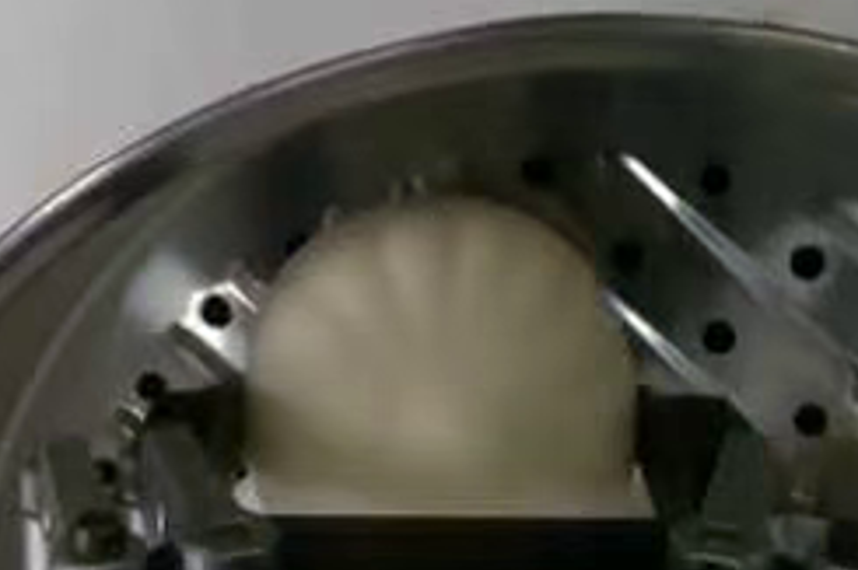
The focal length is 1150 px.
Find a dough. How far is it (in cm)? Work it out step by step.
Location: (436, 358)
Opposite edges: (250, 356), (632, 356)
Size in pixels = 632 − 250 = 382 px
Physical size ≈ 7.7 cm
Depth = focal length × physical size / size in pixels = 1150 × 7.7 / 382 = 23.2 cm
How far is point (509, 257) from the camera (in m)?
0.232
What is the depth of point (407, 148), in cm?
23.4
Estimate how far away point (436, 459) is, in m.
0.218
